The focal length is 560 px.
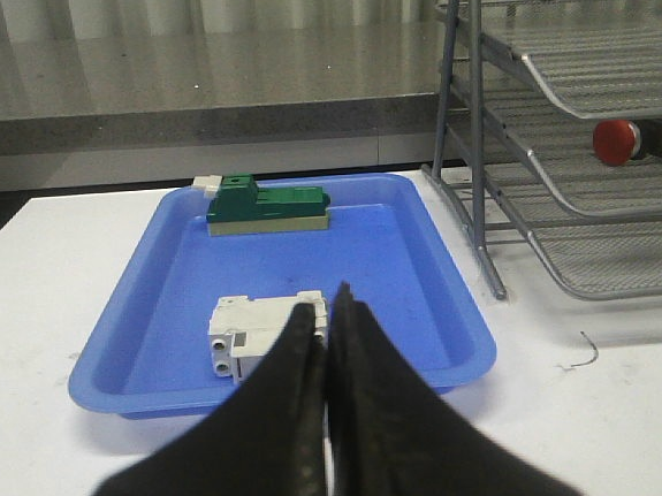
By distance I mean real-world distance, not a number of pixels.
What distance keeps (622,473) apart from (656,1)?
0.558m

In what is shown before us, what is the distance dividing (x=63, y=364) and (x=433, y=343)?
260 millimetres

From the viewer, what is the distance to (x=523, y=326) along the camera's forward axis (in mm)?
421

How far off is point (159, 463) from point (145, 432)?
309mm

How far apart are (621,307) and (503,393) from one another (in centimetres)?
13.9

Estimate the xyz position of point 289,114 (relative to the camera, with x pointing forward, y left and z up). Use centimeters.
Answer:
(65.4, 4.9, 15.7)

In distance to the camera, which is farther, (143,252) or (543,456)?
(143,252)

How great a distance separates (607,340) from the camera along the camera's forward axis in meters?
0.403

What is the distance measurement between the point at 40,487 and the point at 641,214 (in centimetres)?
38.9

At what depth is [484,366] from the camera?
1.116 ft

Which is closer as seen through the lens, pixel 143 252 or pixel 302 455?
pixel 302 455

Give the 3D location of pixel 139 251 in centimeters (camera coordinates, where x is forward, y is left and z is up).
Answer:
(48.1, 16.2, -0.3)

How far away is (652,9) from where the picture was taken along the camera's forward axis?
633 mm

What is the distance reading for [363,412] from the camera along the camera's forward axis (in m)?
0.078

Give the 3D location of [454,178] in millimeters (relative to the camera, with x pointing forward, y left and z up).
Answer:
(653, -143, 80)

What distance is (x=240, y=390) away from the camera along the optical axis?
0.086 meters

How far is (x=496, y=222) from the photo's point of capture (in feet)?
1.813

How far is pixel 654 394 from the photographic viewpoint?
0.356 metres

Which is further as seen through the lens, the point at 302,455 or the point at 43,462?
the point at 43,462

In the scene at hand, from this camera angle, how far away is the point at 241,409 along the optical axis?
0.262 ft

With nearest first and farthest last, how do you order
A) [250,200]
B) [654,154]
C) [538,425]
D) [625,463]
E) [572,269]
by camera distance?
[625,463]
[538,425]
[654,154]
[572,269]
[250,200]

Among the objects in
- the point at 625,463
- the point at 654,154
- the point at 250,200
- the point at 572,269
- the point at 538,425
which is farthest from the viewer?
the point at 250,200

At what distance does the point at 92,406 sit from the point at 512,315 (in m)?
0.294
